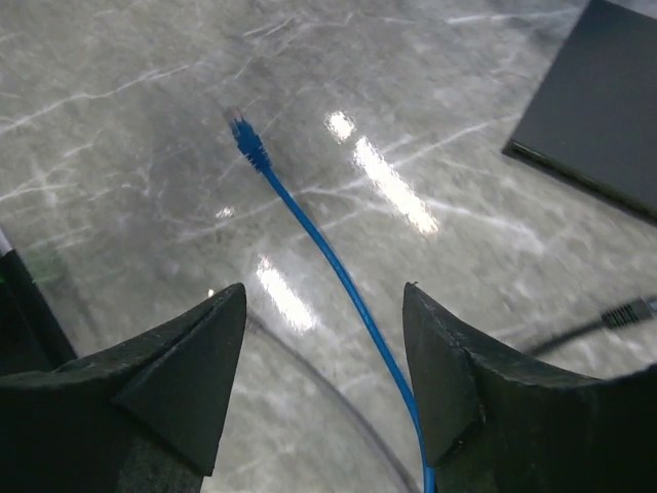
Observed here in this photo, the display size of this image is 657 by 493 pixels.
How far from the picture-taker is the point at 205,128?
0.989 ft

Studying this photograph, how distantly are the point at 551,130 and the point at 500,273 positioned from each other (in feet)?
0.296

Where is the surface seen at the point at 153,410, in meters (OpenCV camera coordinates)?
(-0.035, 0.031, 0.076)

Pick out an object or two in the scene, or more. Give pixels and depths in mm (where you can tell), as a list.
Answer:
- plug [243, 131]: 250 mm
- cable [339, 272]

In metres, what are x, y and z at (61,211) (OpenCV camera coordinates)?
(-0.219, -0.026, 0.318)

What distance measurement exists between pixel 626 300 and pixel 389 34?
0.761 ft

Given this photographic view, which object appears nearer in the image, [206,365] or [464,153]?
[206,365]

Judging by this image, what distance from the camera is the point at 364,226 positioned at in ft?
0.897

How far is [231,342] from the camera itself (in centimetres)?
12.8

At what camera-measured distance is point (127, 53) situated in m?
0.320

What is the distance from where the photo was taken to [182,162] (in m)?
0.302

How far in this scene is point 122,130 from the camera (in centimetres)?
31.4

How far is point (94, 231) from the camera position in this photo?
0.311m

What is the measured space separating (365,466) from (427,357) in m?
0.193

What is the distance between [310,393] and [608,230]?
216mm

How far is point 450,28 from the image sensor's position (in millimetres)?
276

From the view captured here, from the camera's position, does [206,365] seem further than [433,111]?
No

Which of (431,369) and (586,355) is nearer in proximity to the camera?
(431,369)
